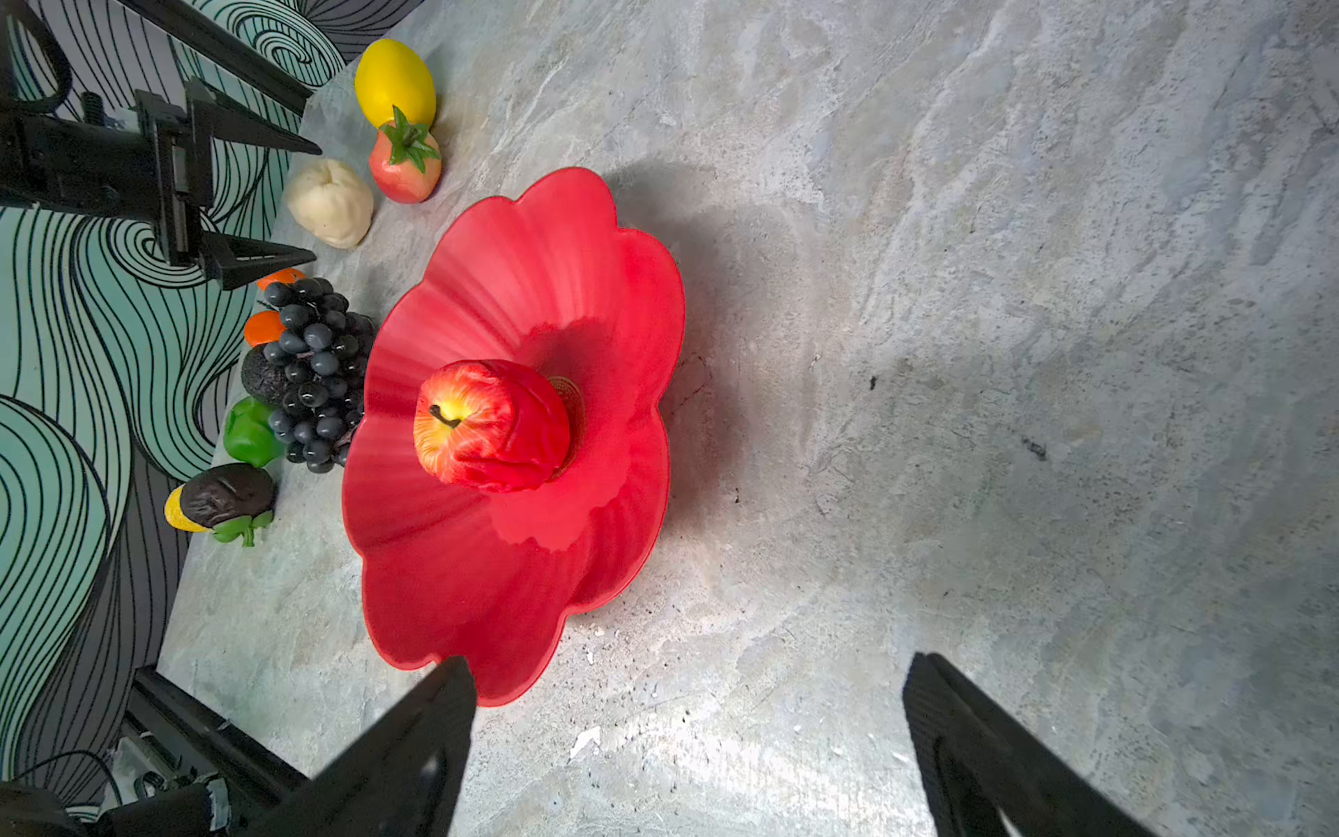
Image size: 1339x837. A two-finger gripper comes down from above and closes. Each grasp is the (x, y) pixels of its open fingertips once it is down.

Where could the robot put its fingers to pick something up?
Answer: [[466, 509], [517, 342]]

